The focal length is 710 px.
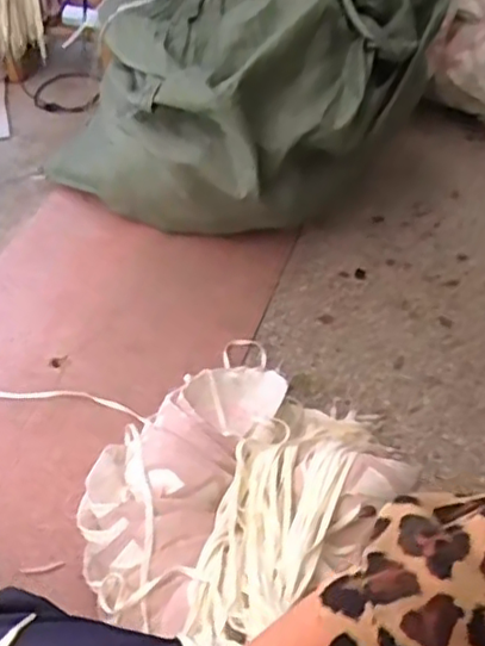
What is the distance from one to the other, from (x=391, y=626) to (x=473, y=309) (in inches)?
45.18

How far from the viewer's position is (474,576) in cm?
31.6

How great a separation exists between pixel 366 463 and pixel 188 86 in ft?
2.08

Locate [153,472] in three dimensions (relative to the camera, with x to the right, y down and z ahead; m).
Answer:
(-0.112, 0.187, 0.889)

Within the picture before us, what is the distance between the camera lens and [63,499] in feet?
3.33

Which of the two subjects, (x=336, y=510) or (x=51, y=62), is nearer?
(x=336, y=510)

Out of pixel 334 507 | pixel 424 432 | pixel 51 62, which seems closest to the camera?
pixel 334 507

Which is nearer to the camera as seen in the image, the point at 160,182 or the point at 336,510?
the point at 336,510

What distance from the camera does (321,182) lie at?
1.34m

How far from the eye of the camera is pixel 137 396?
115.9 cm

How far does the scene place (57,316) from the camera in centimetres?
124.0

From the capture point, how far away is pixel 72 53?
1777mm

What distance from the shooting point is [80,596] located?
90.1 centimetres

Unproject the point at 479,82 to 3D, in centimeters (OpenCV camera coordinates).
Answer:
(56.6, -57.4, 173.5)

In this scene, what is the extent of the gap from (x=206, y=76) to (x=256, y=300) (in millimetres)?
395

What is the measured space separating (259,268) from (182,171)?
24.5 cm

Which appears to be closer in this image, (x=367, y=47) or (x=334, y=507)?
(x=334, y=507)

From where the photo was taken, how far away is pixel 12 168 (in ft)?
5.19

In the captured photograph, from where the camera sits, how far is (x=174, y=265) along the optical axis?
4.374 feet

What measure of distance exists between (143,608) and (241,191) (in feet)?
2.27

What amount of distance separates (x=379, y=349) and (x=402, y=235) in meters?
0.36

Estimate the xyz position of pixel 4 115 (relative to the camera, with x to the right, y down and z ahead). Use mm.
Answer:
(-570, -497, 1676)

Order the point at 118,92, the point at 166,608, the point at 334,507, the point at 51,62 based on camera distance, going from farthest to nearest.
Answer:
the point at 51,62
the point at 118,92
the point at 334,507
the point at 166,608
